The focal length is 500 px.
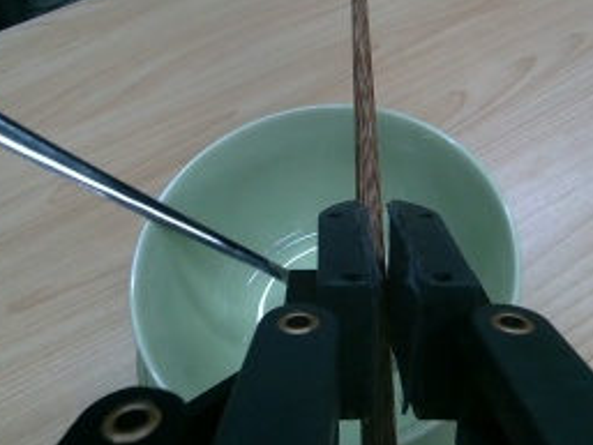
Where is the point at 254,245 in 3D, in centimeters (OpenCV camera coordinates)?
(-1.7, 0.9, 20.8)

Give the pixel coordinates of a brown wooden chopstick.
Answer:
(363, 100)

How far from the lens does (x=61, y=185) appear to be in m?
0.283

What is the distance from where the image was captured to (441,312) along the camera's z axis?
77 millimetres

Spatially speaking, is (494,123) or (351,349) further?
(494,123)

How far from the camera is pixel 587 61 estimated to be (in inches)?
10.77

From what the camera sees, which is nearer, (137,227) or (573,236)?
(573,236)

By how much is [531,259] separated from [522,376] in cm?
17.5

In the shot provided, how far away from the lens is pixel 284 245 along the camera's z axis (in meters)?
0.214

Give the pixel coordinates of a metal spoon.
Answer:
(65, 167)

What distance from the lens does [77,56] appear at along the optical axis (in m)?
0.345

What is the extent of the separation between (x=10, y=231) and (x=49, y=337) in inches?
2.82

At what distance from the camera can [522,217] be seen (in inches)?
8.97

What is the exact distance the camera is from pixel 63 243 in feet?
0.859

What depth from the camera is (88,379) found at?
22.0 cm

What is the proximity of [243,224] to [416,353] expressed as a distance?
0.432 ft

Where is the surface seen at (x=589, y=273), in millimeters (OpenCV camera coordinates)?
(127, 22, 209)

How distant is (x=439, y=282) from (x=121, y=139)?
25.8cm

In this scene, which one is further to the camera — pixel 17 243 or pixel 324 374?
pixel 17 243

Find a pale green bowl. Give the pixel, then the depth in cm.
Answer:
[218,224], 19.4 cm
